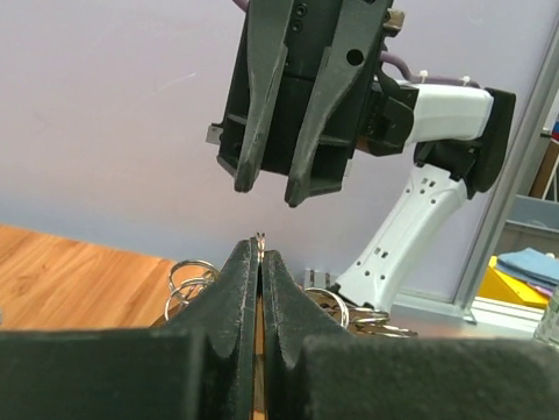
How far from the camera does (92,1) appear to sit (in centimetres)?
72.9

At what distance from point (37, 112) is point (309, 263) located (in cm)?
58.0

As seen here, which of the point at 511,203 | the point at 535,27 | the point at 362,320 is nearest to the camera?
the point at 362,320

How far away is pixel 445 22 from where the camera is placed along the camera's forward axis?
0.697m

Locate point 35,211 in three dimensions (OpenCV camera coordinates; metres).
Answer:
(-0.489, 0.003, 0.885)

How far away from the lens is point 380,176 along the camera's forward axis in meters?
0.806

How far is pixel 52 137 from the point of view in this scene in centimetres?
82.4

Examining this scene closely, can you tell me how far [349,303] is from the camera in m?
0.530

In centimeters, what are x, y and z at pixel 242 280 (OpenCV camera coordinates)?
(-0.9, 1.7, 10.8)

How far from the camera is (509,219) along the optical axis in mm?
2241

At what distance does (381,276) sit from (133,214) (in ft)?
1.748

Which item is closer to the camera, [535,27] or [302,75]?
[302,75]

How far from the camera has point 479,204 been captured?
0.798 metres

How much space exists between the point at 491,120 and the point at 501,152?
0.051 metres

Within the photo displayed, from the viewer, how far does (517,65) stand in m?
0.712

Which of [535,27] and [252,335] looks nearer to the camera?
[252,335]

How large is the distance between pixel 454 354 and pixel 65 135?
0.899 meters

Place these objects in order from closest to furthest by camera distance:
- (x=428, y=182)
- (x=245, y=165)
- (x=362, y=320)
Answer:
(x=245, y=165), (x=362, y=320), (x=428, y=182)

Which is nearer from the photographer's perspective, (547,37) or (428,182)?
(428,182)

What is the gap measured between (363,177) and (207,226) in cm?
30.5

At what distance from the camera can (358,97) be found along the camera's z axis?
0.732ft

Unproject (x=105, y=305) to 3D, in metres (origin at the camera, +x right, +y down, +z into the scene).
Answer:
(-0.264, 0.144, 0.679)

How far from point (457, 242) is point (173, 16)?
0.628m
